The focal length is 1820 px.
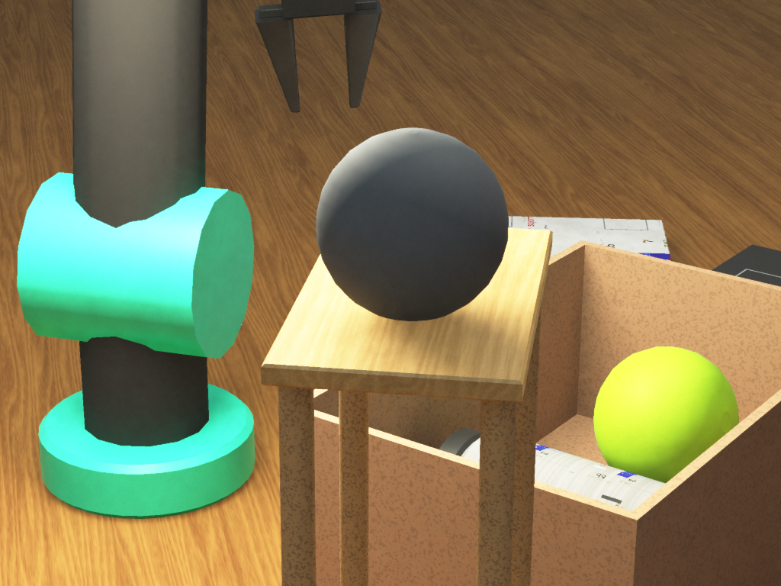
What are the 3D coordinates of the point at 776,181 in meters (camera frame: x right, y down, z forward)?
(0.347, -0.100, 1.638)

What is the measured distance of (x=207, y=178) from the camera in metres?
1.636

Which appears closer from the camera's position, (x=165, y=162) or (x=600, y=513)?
(x=600, y=513)

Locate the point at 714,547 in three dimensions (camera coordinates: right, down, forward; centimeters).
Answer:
(15.9, 12.5, 89.5)

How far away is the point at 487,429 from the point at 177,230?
0.434 metres

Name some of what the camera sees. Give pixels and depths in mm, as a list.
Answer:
- ball (412, 224): 597 mm

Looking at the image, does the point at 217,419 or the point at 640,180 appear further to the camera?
the point at 640,180

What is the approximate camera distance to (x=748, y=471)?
911 mm

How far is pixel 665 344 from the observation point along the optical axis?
112.5 centimetres

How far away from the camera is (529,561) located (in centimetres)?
76.3

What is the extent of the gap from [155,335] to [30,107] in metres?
0.878

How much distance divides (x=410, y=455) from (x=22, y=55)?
1.285 meters

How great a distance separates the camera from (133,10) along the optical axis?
3.233ft

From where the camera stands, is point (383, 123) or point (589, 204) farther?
point (383, 123)

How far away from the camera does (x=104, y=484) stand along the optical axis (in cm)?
104.5

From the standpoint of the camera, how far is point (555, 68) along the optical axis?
2.000 metres

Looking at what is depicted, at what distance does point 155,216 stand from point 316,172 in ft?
2.118

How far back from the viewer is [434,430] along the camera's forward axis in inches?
40.72
